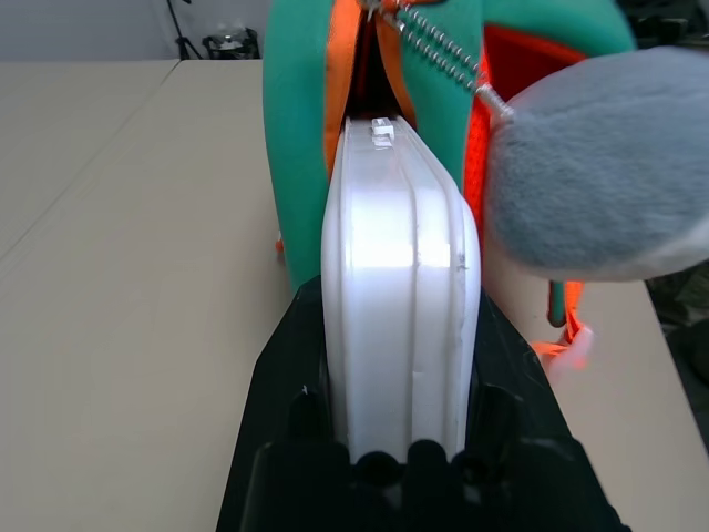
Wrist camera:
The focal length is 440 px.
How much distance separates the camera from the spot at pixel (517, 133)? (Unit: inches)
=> 5.8 in
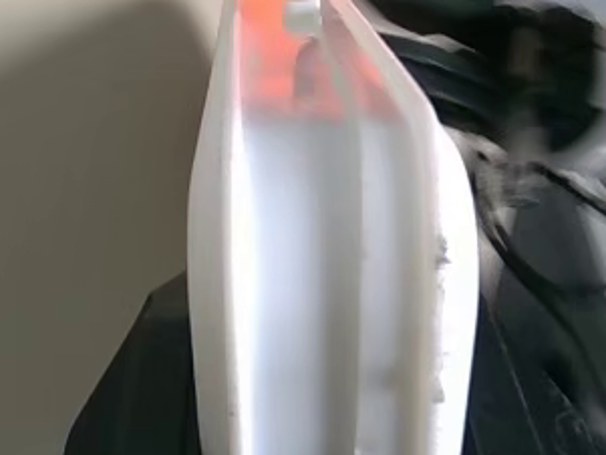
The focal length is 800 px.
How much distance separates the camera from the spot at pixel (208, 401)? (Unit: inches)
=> 3.0 in
